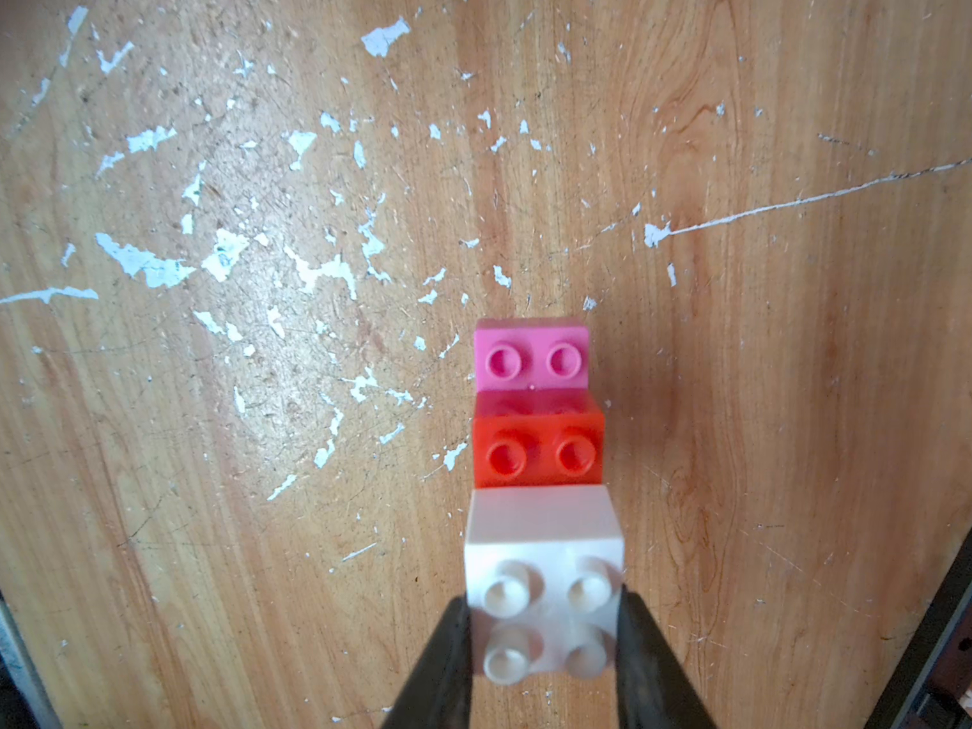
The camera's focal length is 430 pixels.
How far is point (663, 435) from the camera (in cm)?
23.3
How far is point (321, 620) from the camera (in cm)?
24.1
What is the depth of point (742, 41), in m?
0.190
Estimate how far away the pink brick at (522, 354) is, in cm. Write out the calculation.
True size ≈ 3.1 cm
Opposite edges: (475, 355), (589, 353)
Size in the image = √((589 - 475)² + (355 - 353)²) = 114 px
Distance = focal length × true size / size in the image = 430 × 3.1 / 114 = 11.7 cm
